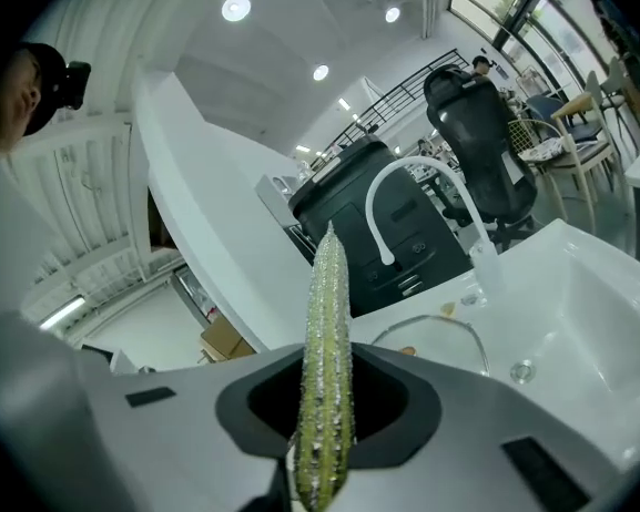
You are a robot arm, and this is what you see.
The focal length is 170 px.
The vector from the point at (367, 319) to the lid at pixel (437, 334) has a length of 0.249 metres.
The vector from the point at (291, 260) to the point at (409, 180) has a length of 0.556 metres.
The vector from the point at (293, 295) to the point at (278, 276) has a length of 0.074 metres.
The vector from the point at (287, 303) to the point at (338, 112) has a length of 6.045 metres.
The range from the camera to the lid at pixel (437, 334) is 0.310 metres.
For the point at (338, 112) versus the point at (278, 276), closer to the camera is the point at (278, 276).
